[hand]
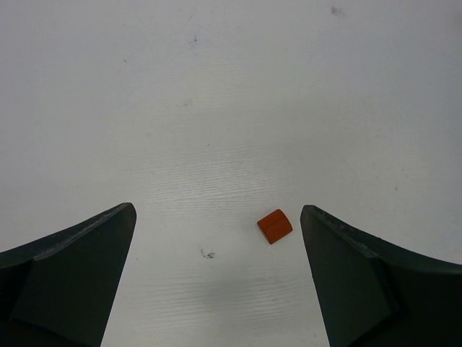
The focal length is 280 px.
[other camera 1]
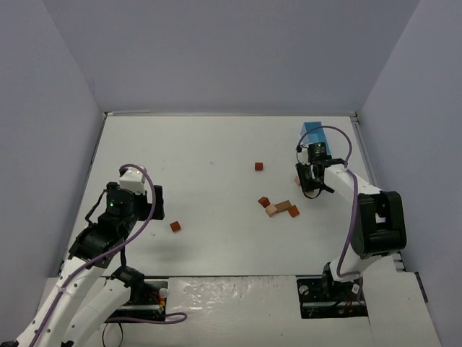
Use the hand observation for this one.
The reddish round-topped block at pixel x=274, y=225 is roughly 31 mm across.
